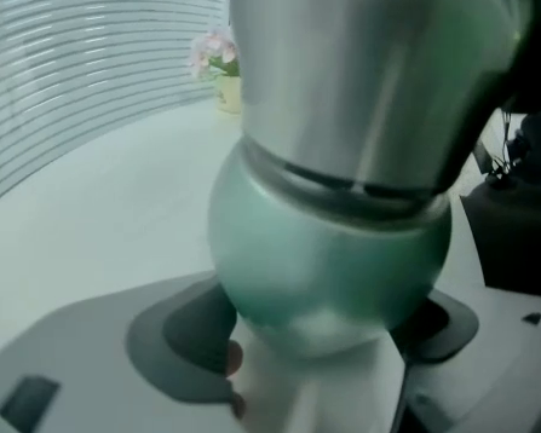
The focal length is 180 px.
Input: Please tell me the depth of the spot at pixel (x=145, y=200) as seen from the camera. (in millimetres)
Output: 177
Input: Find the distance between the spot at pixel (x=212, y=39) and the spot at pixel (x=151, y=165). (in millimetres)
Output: 240
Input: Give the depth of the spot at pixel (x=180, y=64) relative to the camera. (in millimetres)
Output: 344
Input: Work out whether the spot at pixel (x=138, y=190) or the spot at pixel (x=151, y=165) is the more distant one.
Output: spot at pixel (x=151, y=165)
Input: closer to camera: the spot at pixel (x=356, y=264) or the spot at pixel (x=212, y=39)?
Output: spot at pixel (x=356, y=264)
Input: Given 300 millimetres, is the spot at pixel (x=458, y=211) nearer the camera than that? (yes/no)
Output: yes
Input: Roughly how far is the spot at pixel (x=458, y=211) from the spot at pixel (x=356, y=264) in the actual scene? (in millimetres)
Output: 233
